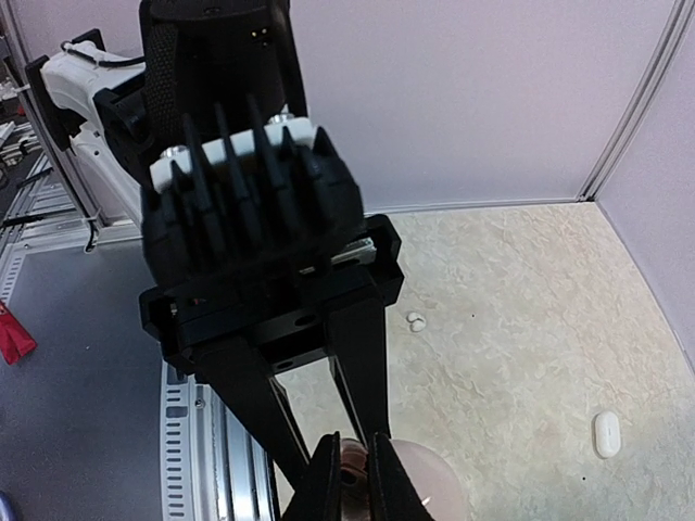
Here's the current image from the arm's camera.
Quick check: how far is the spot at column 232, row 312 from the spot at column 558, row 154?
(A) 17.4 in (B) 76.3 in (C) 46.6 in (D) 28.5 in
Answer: D
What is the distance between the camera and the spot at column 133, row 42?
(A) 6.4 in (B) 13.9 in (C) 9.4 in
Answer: B
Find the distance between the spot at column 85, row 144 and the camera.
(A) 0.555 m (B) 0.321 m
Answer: B
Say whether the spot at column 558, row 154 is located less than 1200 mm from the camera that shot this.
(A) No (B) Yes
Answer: B
